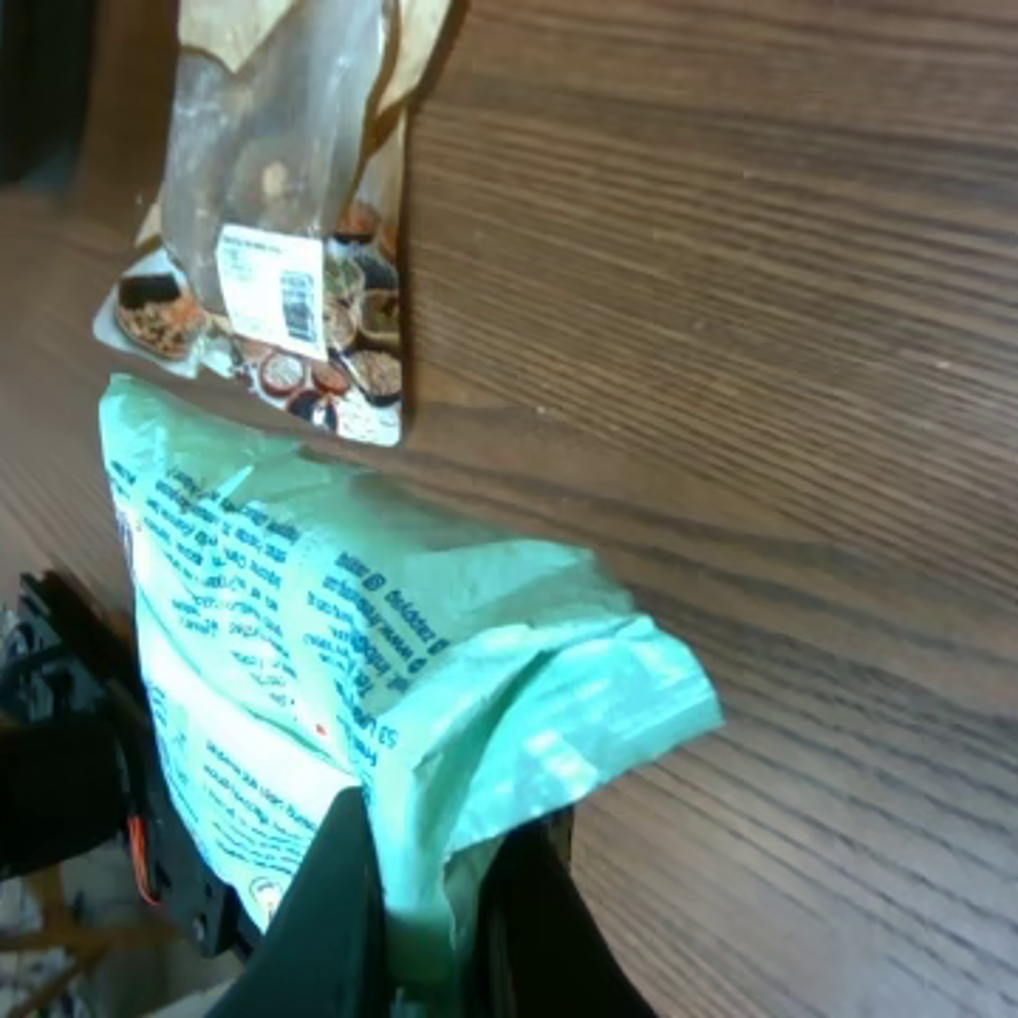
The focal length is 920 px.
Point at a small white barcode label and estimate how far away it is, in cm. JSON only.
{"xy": [267, 264], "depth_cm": 30.3}
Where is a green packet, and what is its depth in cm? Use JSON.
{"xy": [405, 651], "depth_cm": 8.2}
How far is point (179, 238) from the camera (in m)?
0.336
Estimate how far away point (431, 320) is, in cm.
30.1
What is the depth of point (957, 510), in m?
0.193
